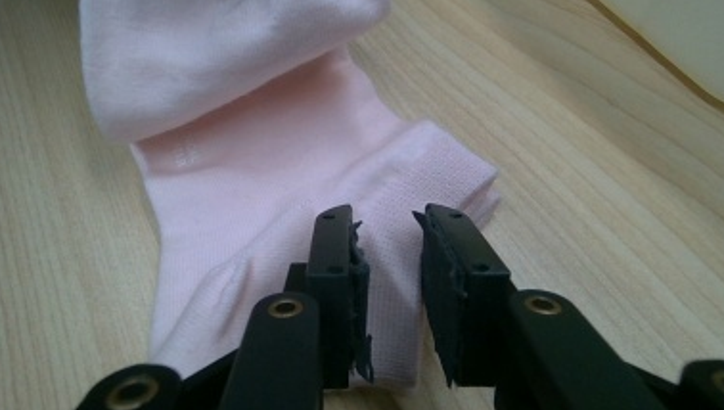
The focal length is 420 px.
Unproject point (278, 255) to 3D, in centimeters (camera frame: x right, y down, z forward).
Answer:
(-2.0, 1.2, 9.9)

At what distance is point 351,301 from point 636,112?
13.4cm

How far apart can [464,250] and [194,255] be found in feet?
0.22

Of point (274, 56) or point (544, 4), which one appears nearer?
point (274, 56)

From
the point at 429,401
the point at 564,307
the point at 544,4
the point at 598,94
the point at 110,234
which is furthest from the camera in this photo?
the point at 544,4

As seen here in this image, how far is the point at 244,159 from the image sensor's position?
0.388 ft

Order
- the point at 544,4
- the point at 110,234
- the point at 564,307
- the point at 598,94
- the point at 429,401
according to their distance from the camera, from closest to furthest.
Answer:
1. the point at 564,307
2. the point at 429,401
3. the point at 110,234
4. the point at 598,94
5. the point at 544,4

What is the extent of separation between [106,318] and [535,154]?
138 millimetres

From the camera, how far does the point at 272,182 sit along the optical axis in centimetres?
11.5

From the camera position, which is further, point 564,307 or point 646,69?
point 646,69

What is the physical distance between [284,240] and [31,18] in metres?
0.16

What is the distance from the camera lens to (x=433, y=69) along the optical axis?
0.510ft

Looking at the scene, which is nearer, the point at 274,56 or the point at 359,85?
the point at 274,56

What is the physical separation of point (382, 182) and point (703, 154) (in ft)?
0.36

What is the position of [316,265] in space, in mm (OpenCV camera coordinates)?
(-7, 10, 68)

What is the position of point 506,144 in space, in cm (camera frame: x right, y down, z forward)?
(4.8, -2.0, 13.9)

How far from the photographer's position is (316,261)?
69 millimetres

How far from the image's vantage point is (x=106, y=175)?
13.3 centimetres

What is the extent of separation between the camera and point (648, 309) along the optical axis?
0.370ft

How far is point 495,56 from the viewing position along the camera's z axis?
159mm

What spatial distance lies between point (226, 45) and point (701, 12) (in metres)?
0.15

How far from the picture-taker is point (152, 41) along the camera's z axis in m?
0.11

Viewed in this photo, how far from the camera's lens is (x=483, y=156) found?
137mm
